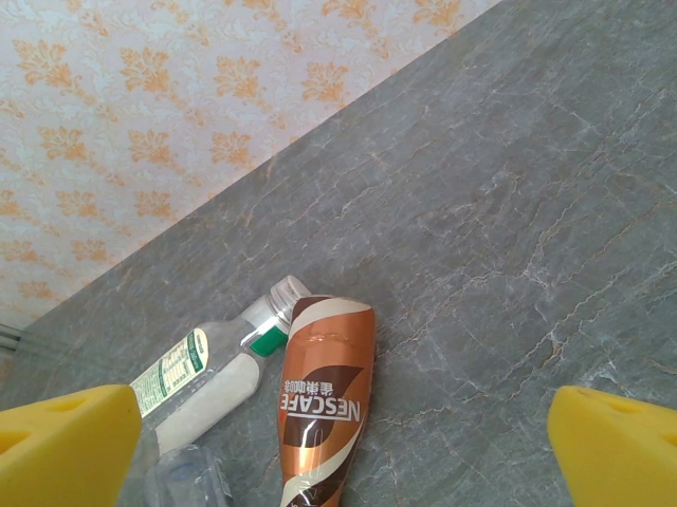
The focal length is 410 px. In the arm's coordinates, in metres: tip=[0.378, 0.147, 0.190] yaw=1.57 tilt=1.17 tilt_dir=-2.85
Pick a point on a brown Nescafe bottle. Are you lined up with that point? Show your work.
Brown Nescafe bottle: pixel (323, 401)
Spot straight below the gripper: (535, 484)
Error right in the image ≈ -0.095 m
Error up in the image ≈ 0.044 m
Image right, in the arm's axes = (cos(yaw), sin(yaw)) = (cos(1.57), sin(1.57)) = (0.001, 1.000)
Image up, in the arm's axes = (-sin(yaw), cos(yaw)) = (-1.000, 0.001)
Move = error right × image right + error up × image up = -0.095 × (0.001, 1.000) + 0.044 × (-1.000, 0.001) = (-0.044, -0.095) m
Goal = tip + move = (0.378, 0.147) + (-0.044, -0.095) = (0.334, 0.052) m
Distance to move = √((-0.044)² + (-0.095)²) = 0.105 m
Lined up (within 0.02 m)? 0.105 ≥ 0.02, so no
